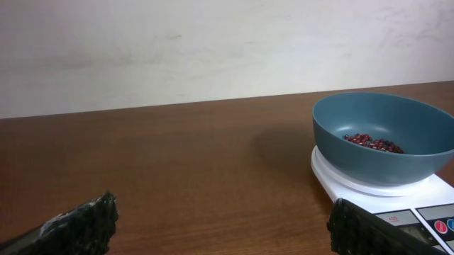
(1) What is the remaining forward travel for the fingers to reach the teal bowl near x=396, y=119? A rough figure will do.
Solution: Around 10 in forward.
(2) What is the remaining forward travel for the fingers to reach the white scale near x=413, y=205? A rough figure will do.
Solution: Around 5 in forward.
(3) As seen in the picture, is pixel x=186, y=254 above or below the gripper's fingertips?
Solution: Pixel x=186, y=254 appears below the gripper's fingertips in the picture.
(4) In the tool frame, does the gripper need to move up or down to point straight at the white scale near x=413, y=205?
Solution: It's down in the gripper's frame.
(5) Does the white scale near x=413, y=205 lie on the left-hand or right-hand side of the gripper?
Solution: My answer: right.
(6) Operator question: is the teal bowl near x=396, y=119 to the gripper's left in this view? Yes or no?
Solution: No
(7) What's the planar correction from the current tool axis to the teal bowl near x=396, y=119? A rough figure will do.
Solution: Shift 10 in right and 3 in down.
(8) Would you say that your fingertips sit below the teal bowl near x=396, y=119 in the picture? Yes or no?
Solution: Yes.
